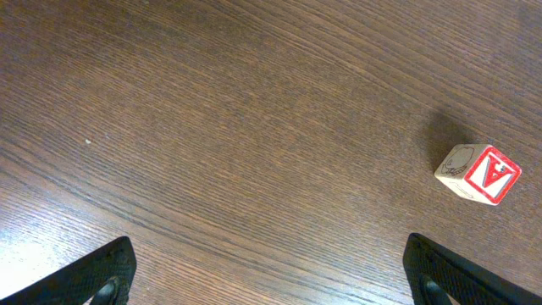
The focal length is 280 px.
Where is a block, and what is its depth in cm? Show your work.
Pixel: (477, 170)
Opposite edges: (460, 196), (496, 149)
Apparent size = √((496 - 460)² + (196 - 149)²) = 59 px
True size ≈ 4.0 cm
Distance = focal length × true size / apparent size = 280 × 4.0 / 59 = 19.0 cm
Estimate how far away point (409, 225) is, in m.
0.21
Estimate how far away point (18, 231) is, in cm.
19.3
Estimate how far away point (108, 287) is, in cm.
8.1
